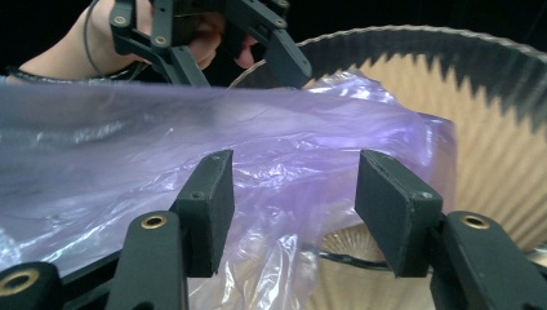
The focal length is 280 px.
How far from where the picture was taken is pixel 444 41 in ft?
0.691

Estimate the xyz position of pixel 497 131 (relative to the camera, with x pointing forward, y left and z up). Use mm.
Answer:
(193, -156, 16)

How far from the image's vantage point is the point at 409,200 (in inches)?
2.76

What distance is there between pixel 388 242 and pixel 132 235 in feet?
0.220

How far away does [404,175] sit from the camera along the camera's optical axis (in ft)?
0.267

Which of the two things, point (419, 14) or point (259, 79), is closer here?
point (259, 79)

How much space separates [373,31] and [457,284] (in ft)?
0.723

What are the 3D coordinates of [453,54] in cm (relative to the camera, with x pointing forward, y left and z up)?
(20.9, -13.6, 7.5)

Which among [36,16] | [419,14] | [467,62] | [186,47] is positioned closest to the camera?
[186,47]

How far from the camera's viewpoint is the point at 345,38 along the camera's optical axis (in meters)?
0.240

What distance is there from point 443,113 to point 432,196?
0.182 m

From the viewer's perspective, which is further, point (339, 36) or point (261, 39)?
point (339, 36)

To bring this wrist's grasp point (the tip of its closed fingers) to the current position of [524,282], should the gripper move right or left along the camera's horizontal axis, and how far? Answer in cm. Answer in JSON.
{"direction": "right", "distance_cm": 3.5}

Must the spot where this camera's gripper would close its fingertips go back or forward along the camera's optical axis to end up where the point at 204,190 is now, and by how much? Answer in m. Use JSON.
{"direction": "back", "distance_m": 0.039}

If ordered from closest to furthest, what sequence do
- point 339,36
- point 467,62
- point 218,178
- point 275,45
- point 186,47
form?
point 218,178 < point 186,47 < point 275,45 < point 467,62 < point 339,36

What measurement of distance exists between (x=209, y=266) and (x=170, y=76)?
108 mm

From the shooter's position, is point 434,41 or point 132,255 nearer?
point 132,255

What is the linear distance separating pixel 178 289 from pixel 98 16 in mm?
270

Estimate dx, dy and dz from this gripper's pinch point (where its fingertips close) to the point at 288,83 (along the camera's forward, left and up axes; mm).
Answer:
(72, -1, 53)

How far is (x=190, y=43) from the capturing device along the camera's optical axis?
212 millimetres

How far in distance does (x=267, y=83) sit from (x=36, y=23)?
1.099m

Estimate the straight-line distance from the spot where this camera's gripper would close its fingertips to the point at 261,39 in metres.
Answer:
0.117

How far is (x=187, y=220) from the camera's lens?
2.79 inches

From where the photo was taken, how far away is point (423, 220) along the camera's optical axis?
0.230 feet

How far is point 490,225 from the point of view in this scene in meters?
0.064

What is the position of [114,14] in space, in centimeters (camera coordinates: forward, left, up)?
(14.5, 8.3, 7.3)

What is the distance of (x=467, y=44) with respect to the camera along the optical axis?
20.1 centimetres
